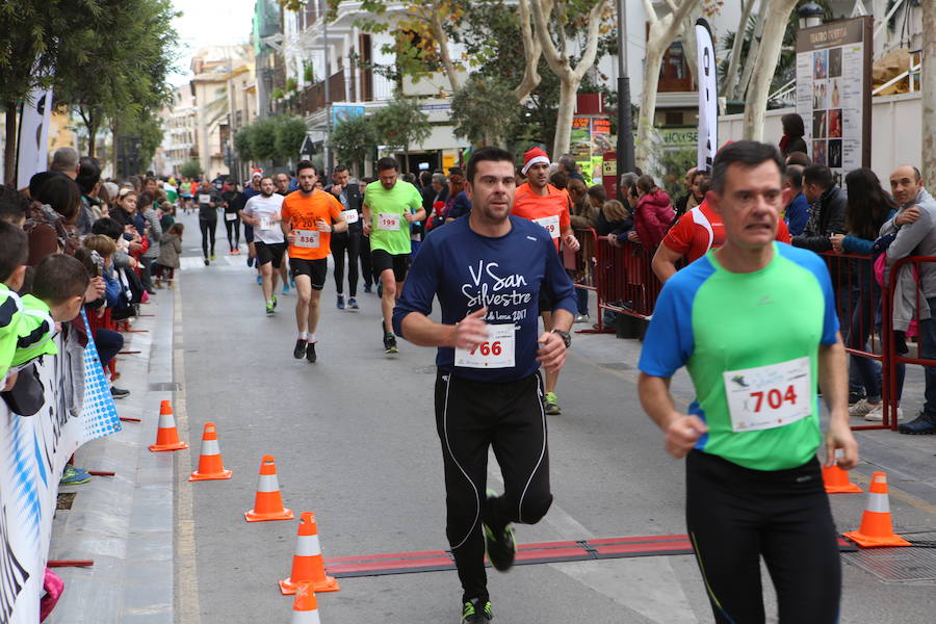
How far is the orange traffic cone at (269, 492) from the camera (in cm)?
690.6
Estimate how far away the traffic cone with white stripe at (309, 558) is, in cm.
552.0
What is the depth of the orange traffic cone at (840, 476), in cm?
730.5
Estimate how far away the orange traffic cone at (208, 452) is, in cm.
793.8
